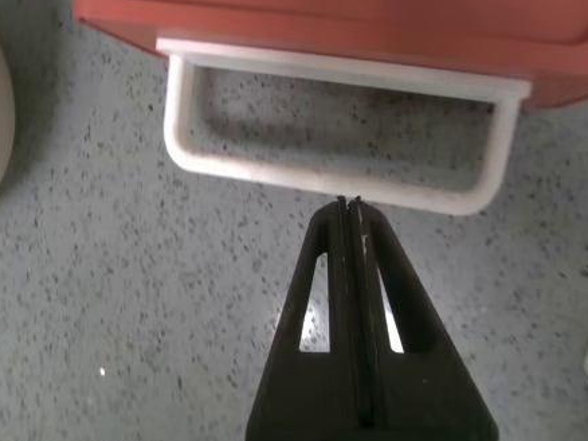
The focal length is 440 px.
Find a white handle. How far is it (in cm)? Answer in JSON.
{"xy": [501, 90], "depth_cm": 16.0}
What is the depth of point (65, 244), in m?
0.264
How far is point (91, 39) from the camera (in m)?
0.243
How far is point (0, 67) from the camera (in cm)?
21.4
